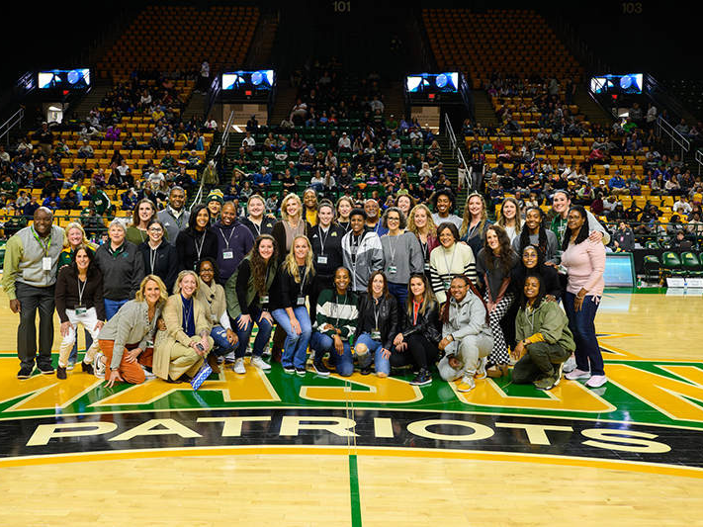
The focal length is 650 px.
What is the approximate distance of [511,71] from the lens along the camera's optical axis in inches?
982

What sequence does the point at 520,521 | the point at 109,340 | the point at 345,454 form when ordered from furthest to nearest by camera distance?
the point at 109,340 → the point at 345,454 → the point at 520,521

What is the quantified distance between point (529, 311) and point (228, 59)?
22.5 m

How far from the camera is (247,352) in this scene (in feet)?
23.2

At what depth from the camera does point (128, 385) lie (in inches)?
232

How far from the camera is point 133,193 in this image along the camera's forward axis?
16560 mm

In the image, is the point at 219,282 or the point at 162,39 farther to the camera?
the point at 162,39

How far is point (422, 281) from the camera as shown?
6212 millimetres

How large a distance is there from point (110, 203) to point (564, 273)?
12.6 metres

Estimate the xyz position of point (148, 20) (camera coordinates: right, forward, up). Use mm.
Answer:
(-8844, 28149, 10610)

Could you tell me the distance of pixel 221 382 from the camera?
6.02 m

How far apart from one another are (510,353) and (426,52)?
21862 millimetres

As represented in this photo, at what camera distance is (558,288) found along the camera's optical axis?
614cm

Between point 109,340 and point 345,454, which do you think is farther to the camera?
point 109,340

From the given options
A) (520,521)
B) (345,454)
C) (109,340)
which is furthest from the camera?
(109,340)

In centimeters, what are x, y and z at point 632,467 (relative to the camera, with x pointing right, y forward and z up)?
(179, 420, -130)

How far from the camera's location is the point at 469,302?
6204mm

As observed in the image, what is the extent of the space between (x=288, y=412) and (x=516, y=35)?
25449 mm

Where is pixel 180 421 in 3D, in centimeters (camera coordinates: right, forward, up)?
(-130, 492, -120)

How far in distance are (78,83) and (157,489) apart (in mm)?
23591

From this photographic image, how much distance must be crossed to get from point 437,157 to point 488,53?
30.6 ft

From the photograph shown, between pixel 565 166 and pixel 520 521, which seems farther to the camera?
pixel 565 166

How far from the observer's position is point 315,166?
1771 cm
